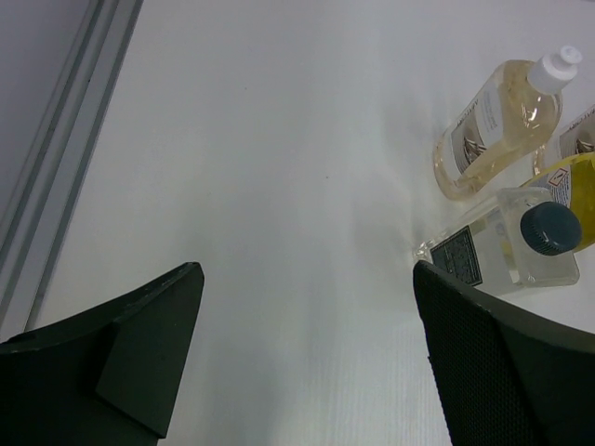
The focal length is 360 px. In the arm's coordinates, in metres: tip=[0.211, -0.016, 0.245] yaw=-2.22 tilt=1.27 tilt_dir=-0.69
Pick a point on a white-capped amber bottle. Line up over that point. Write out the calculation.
White-capped amber bottle: at (511, 118)
Spot straight below the gripper: (277, 331)
Offset right in the picture ≈ 0.195 m
Offset up in the picture ≈ 0.170 m
Picture right, in the arm's axes = (cos(yaw), sin(yaw)) = (cos(-2.22), sin(-2.22)) = (-0.605, -0.797)
Picture up, in the arm's axes = (-sin(yaw), cos(yaw)) = (0.797, -0.605)
Move = offset right × picture right + offset up × picture up = 0.195 × (-0.605, -0.797) + 0.170 × (0.797, -0.605) = (0.018, -0.258) m
Goal = tip + move = (0.211, -0.016) + (0.018, -0.258) = (0.229, -0.274) m
Length of the move = √(0.018² + (-0.258)²) = 0.259 m
Lined up already (within 0.02 m)? 0.259 ≥ 0.02, so no
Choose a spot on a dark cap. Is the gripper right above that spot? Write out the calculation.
Dark cap: at (550, 227)
Spot straight below the gripper: (277, 331)
Offset right in the picture ≈ 0.167 m
Offset up in the picture ≈ 0.049 m
Picture right, in the arm's axes = (cos(yaw), sin(yaw)) = (cos(-2.22), sin(-2.22)) = (-0.605, -0.797)
Picture up, in the arm's axes = (-sin(yaw), cos(yaw)) = (0.797, -0.605)
Move = offset right × picture right + offset up × picture up = 0.167 × (-0.605, -0.797) + 0.049 × (0.797, -0.605) = (-0.062, -0.163) m
Goal = tip + move = (0.211, -0.016) + (-0.062, -0.163) = (0.149, -0.179) m
Length of the move = √((-0.062)² + (-0.163)²) = 0.174 m
Lined up (within 0.02 m)? 0.174 ≥ 0.02, so no
